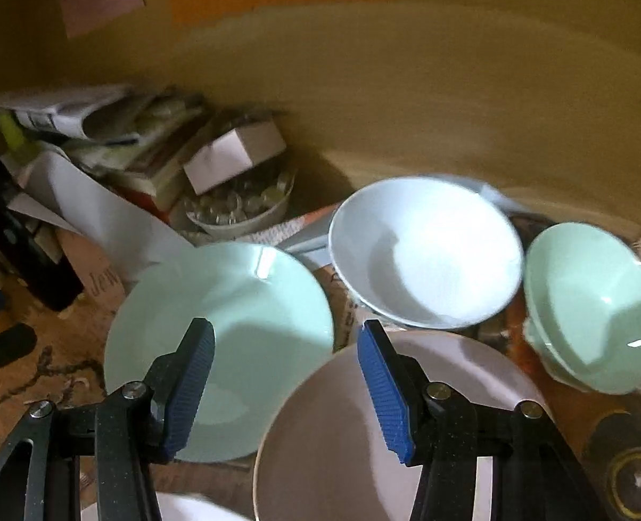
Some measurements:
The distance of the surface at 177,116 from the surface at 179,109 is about 1.3 cm.
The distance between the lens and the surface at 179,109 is 27.2 cm.
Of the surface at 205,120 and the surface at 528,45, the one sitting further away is the surface at 205,120.
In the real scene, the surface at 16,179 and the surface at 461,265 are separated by 41.4 cm, point to point.
